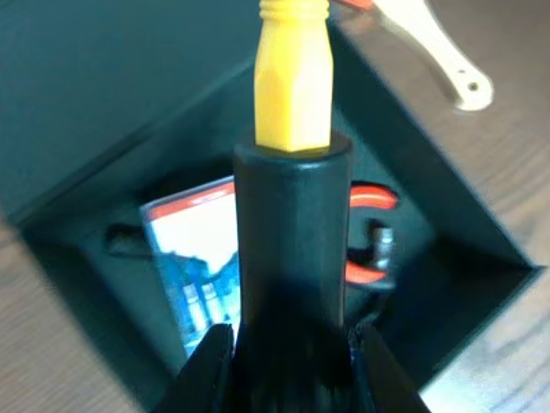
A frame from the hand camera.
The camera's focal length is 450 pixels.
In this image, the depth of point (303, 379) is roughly 76 millimetres.
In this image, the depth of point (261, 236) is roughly 70 millimetres.
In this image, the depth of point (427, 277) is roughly 299 millimetres.
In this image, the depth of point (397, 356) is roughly 260 millimetres.
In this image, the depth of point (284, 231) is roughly 68 millimetres.
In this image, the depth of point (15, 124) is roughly 238 millimetres.
